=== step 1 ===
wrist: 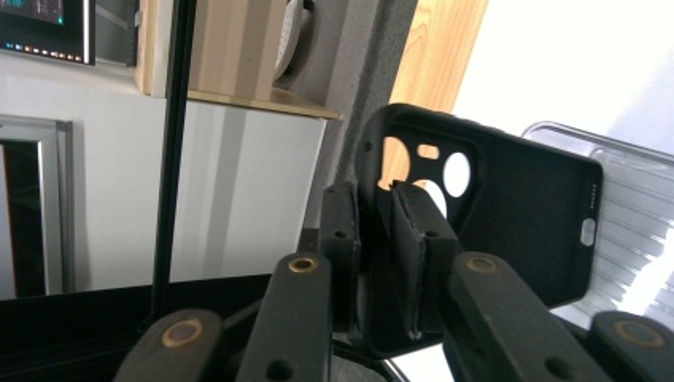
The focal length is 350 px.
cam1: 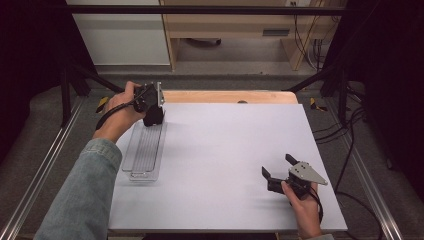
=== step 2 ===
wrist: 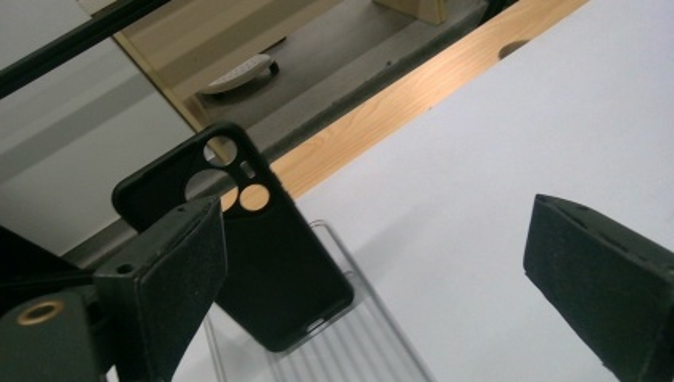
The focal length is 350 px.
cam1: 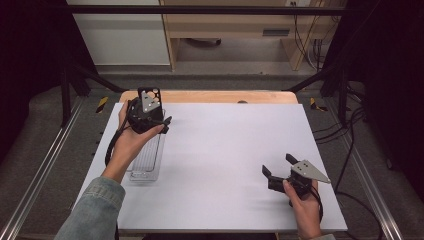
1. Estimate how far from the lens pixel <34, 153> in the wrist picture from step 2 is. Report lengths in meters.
1.098
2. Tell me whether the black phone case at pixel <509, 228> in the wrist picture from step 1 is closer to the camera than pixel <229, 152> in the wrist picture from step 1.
Yes.
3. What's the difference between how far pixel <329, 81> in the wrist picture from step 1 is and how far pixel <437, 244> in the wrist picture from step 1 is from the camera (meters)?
1.462
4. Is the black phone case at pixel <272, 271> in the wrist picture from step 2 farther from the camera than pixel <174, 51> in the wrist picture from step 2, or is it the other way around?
pixel <174, 51> in the wrist picture from step 2
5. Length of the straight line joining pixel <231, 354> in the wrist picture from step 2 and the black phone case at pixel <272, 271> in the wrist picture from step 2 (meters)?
0.101
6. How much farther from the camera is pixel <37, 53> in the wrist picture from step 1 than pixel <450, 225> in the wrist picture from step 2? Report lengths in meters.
0.892
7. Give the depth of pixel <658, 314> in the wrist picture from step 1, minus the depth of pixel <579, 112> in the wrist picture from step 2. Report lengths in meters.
-0.134
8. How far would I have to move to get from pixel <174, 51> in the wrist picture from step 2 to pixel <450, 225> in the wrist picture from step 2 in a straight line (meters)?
1.184
